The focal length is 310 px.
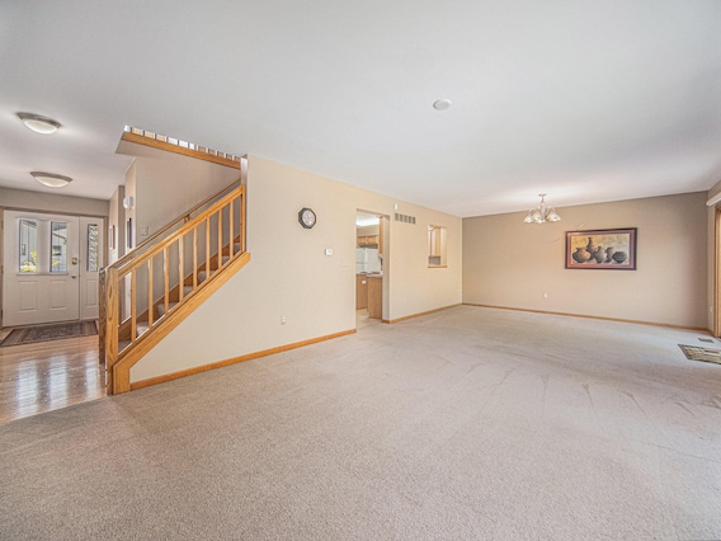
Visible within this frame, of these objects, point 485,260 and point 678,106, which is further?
point 485,260

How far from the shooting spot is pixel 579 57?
1.96 m

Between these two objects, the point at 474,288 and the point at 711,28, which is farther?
the point at 474,288

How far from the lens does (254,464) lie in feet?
6.17

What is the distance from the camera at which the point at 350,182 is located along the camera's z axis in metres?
5.09

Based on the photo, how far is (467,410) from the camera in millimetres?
2537

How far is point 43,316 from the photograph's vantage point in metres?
5.94

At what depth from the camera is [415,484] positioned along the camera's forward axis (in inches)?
66.7

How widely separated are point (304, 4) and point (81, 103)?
232 cm

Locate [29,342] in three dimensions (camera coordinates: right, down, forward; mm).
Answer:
(-4882, 1061, 4585)

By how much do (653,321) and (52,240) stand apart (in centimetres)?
1202

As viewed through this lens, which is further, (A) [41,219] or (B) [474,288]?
(B) [474,288]

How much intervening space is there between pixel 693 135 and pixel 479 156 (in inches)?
81.6

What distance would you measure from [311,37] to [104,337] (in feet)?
11.1

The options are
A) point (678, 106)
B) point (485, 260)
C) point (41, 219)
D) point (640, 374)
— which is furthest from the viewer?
point (485, 260)

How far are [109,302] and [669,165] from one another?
271 inches

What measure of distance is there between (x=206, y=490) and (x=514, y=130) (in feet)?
12.3

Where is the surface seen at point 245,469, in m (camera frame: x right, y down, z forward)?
(-0.68, 1.19, 1.84)

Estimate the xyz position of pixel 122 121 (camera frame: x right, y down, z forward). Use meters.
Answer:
(-2.28, -1.43, 2.97)

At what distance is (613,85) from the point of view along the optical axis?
7.43ft

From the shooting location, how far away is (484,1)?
5.11 ft

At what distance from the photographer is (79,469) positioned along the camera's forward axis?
1836mm

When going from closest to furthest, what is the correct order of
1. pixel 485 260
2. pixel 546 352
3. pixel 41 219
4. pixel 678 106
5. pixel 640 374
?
pixel 678 106 → pixel 640 374 → pixel 546 352 → pixel 41 219 → pixel 485 260
